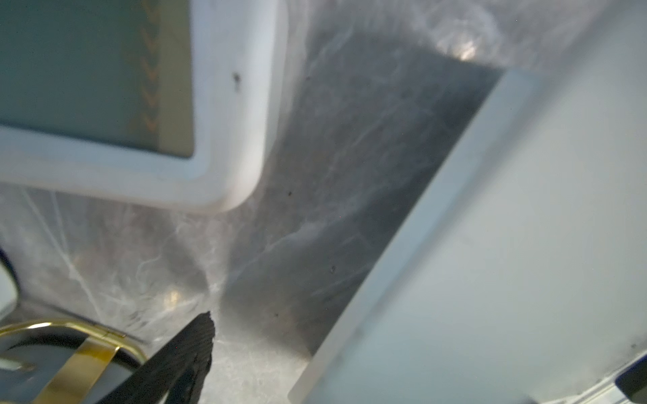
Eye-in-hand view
Prompt: Checking: how far is pixel x=75, y=268 from my camera right now, in mm?
Response: It's 99 millimetres away.

Prompt: Using depth, how far is pixel x=170, y=271 from pixel x=153, y=339, in mm?
Response: Looks like 52 millimetres.

Prompt: In this image, which is closer: pixel x=153, y=339 or pixel x=365, y=135?
Response: Pixel x=365, y=135 is closer.

Prompt: Checking: how far is pixel x=75, y=268 from pixel x=498, y=62, in mm?
Response: Roughly 173 millimetres.

Prompt: Is pixel x=132, y=229 less than 46 millimetres away from where the picture was taken?
Response: No

Prompt: Which lies at a shorter distance from the camera: pixel x=279, y=359 or pixel x=498, y=62?
Response: That would be pixel x=498, y=62.

